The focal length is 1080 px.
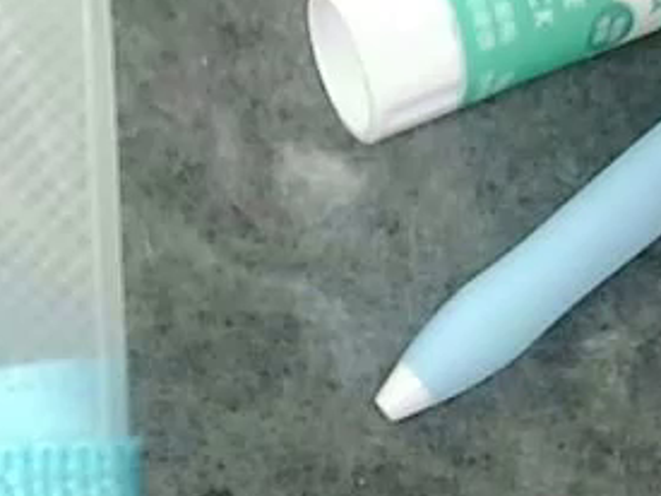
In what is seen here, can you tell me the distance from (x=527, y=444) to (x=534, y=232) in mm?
28

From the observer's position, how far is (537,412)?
14.5 cm

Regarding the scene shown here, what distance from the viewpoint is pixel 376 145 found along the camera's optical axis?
14.7cm

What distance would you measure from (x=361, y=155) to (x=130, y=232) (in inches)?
1.26

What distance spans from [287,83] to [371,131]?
0.042 feet

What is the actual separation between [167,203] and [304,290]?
0.021 meters

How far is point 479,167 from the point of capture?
14.8 cm

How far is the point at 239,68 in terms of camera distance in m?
0.145

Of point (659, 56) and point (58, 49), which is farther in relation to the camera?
point (659, 56)

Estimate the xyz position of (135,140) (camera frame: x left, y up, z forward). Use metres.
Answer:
(0.025, 0.014, 0.143)

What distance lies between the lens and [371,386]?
14.2cm

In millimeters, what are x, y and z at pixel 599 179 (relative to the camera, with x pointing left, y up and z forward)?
(-36, 9, 147)

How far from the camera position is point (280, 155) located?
144 mm

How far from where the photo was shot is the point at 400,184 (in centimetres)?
14.6

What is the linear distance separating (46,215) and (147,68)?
3.4 centimetres

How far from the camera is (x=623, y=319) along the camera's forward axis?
14.9 centimetres

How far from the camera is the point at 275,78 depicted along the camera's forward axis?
5.74 inches

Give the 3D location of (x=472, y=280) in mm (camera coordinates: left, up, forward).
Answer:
(-19, -4, 143)
